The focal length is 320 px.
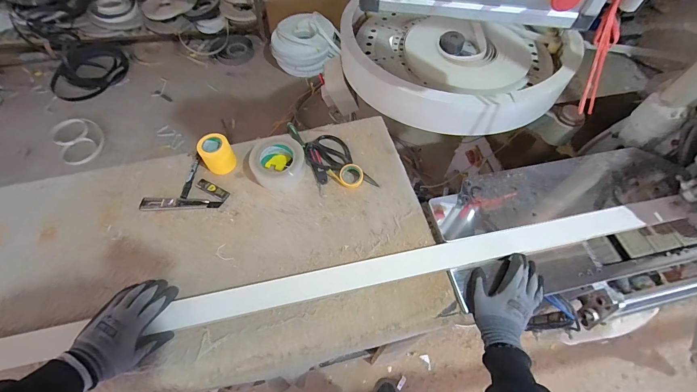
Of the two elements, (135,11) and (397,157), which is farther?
(135,11)

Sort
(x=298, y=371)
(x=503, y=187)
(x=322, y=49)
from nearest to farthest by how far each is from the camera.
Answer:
(x=503, y=187) → (x=298, y=371) → (x=322, y=49)

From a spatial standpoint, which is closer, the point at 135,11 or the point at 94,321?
the point at 94,321

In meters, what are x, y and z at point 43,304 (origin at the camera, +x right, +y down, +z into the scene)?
(-0.554, 0.197, 0.574)

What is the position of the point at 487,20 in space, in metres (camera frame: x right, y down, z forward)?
(0.425, -0.536, 0.969)

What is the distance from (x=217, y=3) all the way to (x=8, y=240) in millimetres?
2163

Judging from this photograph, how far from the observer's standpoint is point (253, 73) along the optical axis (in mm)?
2223

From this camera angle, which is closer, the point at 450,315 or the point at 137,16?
the point at 450,315

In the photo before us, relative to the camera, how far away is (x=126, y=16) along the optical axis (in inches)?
85.10

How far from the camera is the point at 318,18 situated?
6.966 ft

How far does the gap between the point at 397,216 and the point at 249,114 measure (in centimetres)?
167.9

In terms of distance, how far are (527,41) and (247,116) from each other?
1621 mm

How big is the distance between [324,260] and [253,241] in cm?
15.4

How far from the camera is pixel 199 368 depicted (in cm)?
53.2

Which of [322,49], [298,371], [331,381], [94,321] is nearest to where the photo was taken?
[94,321]

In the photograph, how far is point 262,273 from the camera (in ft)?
2.006

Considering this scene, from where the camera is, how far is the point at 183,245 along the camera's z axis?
647mm

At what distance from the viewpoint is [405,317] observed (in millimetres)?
574

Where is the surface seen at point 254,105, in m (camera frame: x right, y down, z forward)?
(-0.621, -0.597, 2.092)

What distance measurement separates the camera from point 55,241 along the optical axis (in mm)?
648

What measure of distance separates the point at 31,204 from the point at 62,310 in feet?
0.981

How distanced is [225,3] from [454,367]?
2.663 metres

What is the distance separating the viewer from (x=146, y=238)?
0.655 meters
